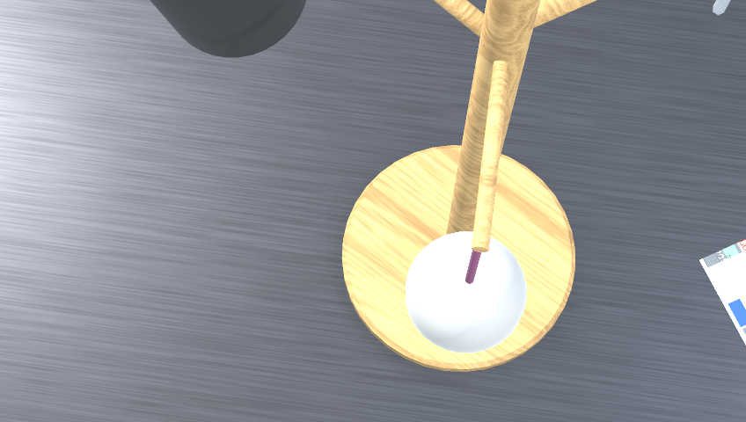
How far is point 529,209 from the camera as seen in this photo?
843 millimetres

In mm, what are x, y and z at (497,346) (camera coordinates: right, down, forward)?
(78, 85, 815)

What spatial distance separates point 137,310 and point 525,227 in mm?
254

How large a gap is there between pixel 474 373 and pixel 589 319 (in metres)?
0.082

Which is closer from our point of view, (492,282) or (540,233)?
(492,282)

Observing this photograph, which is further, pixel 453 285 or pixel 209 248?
pixel 209 248

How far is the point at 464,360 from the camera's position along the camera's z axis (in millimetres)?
813

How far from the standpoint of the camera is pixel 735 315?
0.835 meters

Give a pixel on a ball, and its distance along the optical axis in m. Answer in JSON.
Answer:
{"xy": [462, 302], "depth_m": 0.583}

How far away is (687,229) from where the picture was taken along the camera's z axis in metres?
0.854

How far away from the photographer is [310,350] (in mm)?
829

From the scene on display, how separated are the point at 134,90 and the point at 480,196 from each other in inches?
16.87

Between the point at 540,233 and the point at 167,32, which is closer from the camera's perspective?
the point at 540,233

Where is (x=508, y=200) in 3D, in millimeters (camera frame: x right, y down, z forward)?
(87, -7, 845)

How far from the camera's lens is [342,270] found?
84.6cm

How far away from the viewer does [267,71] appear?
0.889m

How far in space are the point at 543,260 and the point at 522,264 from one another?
1.4 cm

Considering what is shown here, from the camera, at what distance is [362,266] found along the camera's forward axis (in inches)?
32.74
